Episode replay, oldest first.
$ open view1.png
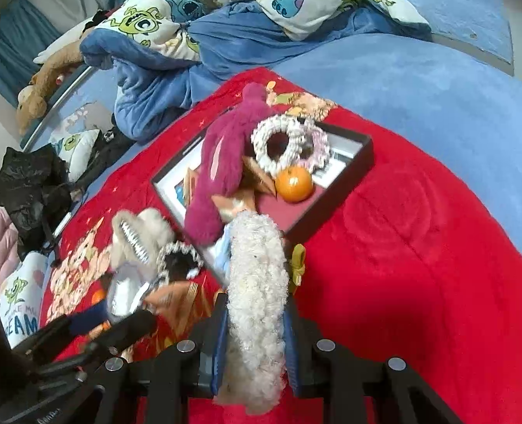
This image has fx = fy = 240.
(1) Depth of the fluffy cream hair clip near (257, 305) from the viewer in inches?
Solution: 3.8 inches
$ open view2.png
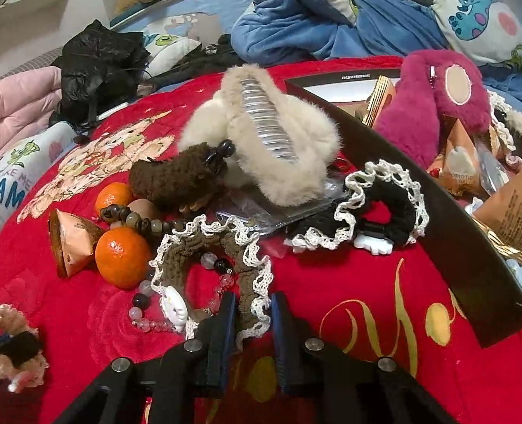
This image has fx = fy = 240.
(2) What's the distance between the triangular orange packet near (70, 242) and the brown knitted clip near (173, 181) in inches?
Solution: 3.5 inches
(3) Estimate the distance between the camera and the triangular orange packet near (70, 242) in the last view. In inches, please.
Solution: 5.1 inches
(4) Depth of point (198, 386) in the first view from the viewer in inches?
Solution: 2.3 inches
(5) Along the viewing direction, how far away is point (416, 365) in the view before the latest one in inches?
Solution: 4.8 inches
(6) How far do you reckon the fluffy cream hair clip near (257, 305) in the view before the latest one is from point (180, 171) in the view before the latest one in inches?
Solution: 15.0 inches
